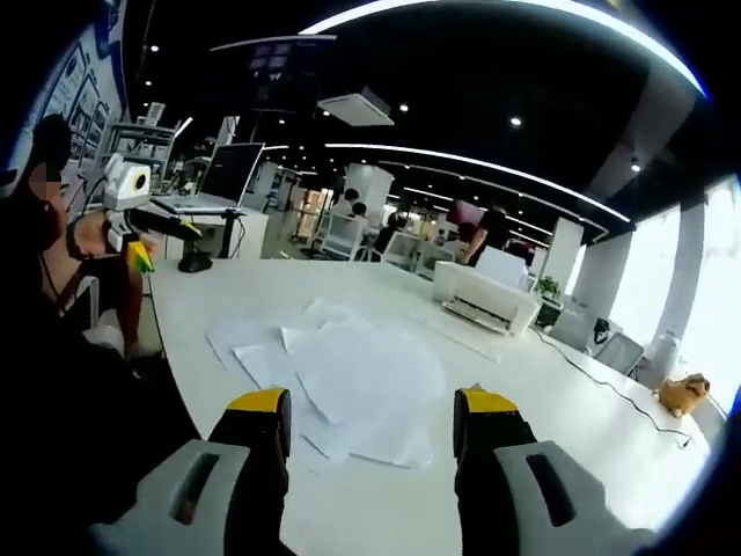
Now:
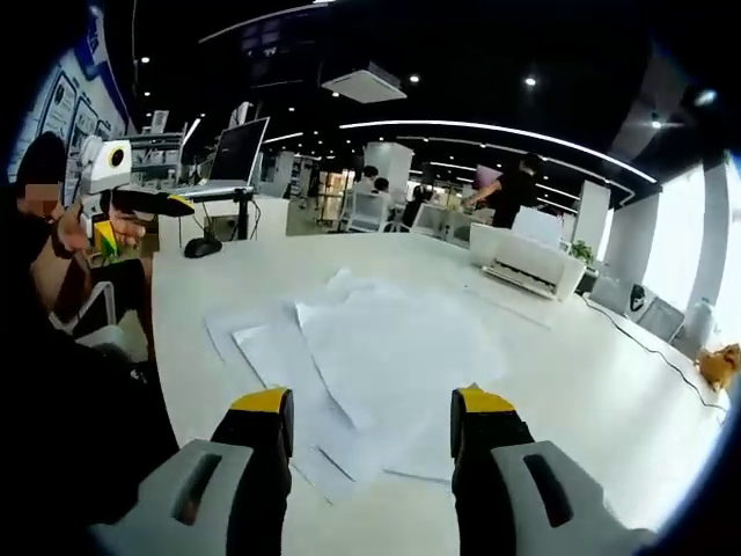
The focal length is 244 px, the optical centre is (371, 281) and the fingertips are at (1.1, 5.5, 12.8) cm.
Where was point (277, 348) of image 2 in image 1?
[267, 363]
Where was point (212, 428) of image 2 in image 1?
[210, 428]
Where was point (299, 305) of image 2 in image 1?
[283, 328]
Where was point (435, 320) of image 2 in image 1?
[395, 349]
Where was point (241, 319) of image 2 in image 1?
[235, 337]
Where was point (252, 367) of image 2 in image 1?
[252, 378]
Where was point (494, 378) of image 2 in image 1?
[444, 402]
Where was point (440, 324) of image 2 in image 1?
[399, 353]
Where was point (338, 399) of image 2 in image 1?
[317, 405]
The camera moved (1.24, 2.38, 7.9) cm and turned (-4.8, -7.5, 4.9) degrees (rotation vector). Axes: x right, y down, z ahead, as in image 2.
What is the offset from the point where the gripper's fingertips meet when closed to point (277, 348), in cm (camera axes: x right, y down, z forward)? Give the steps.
Match in image 1: (267, 363)
Lens distortion: too large to triangulate
Depth by eye ≈ 24.4 cm
Right of the camera ≈ -10.2 cm
Down from the camera ≈ 7.2 cm
Offset = (right, down, depth) - fingertips = (-10.2, 7.2, 24.4) - (1.1, 5.5, 12.8) = (-11.3, 1.7, 11.6) cm
If I closed now, would that point be between the fingertips? no
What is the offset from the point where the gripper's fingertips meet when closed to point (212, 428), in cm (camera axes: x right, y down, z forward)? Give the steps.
Match in image 1: (210, 428)
Lens distortion: too large to triangulate
Depth by eye ≈ 13.3 cm
Right of the camera ≈ -12.3 cm
Down from the camera ≈ 11.3 cm
Offset = (right, down, depth) - fingertips = (-12.3, 11.3, 13.3) - (1.1, 5.5, 12.8) = (-13.4, 5.8, 0.5) cm
If I closed now, would that point be between the fingertips? no
